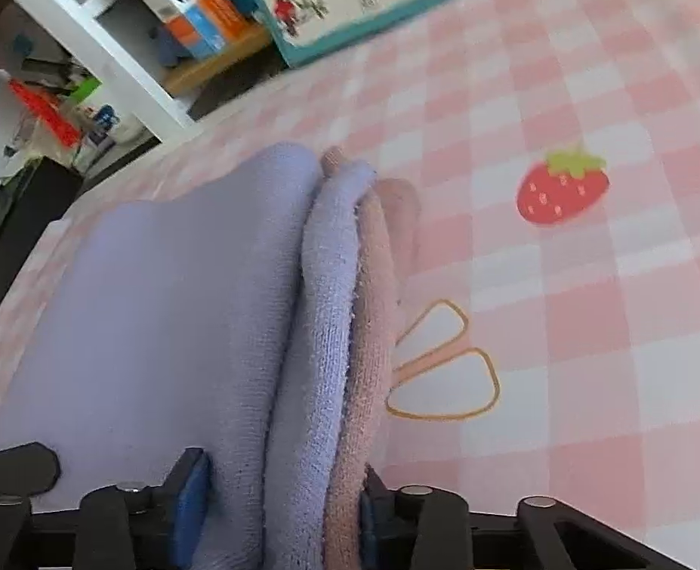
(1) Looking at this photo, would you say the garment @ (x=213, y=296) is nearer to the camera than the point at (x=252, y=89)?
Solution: yes
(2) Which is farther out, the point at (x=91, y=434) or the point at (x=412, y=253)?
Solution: the point at (x=412, y=253)
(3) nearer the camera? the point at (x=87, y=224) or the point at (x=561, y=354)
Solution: the point at (x=561, y=354)
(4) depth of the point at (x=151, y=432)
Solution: about 14.9cm
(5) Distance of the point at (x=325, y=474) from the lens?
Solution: about 11.0cm
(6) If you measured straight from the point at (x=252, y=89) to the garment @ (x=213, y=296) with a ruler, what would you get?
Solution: about 39.1cm
